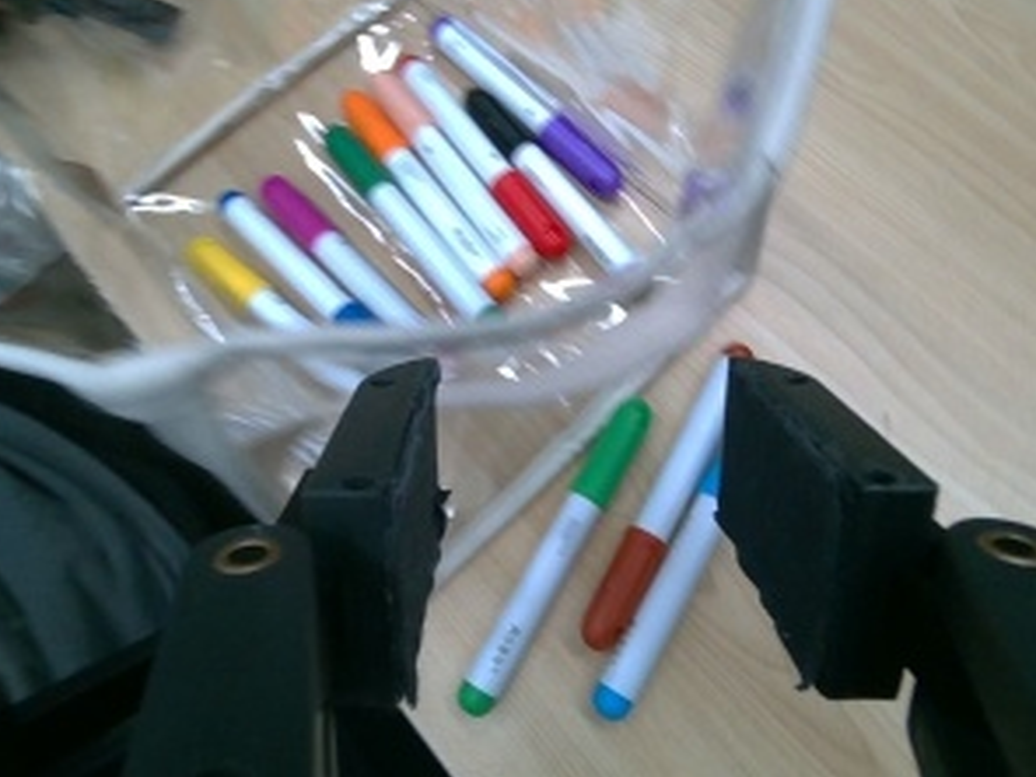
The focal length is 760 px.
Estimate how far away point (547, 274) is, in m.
0.342
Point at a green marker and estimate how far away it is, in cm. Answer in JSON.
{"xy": [495, 666], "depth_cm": 27.5}
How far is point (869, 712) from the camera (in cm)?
27.5
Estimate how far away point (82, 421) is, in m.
0.407
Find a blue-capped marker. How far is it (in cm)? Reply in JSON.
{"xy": [624, 680], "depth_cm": 27.1}
